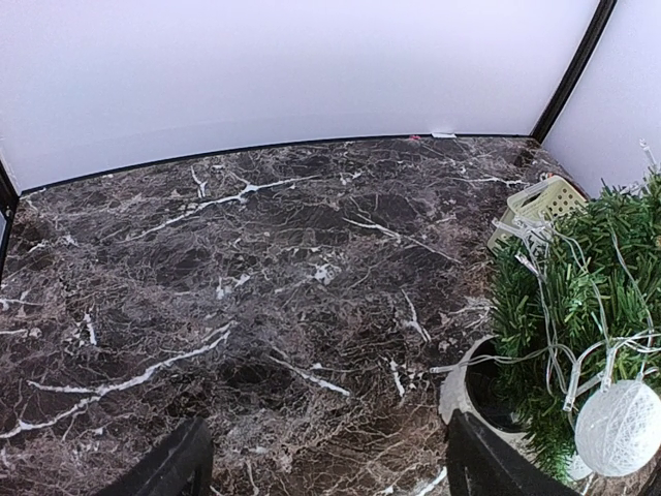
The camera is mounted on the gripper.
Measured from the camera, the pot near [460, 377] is 0.285 meters away.
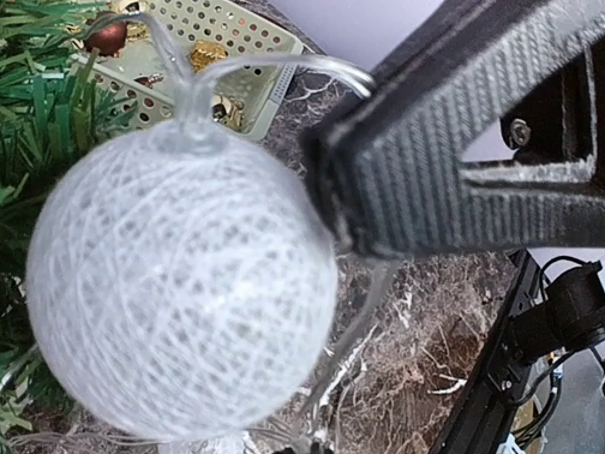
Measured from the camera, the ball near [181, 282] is 0.046 meters away.
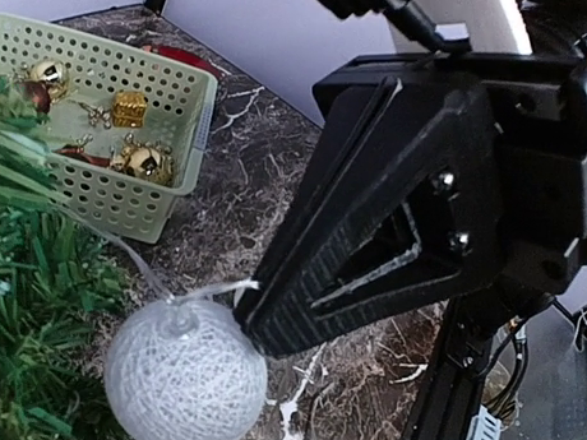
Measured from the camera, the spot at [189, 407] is 0.100 meters away.
